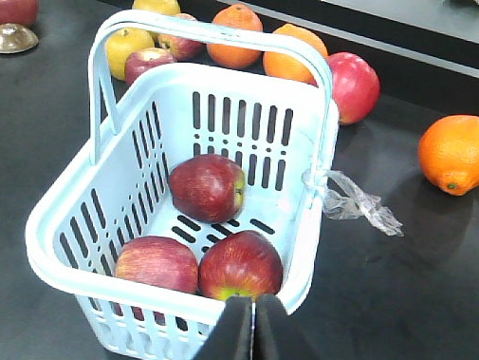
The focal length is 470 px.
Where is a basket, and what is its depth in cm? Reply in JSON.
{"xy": [182, 111], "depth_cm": 49.0}
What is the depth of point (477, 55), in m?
0.74
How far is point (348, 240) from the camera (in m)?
0.52
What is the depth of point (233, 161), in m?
0.51
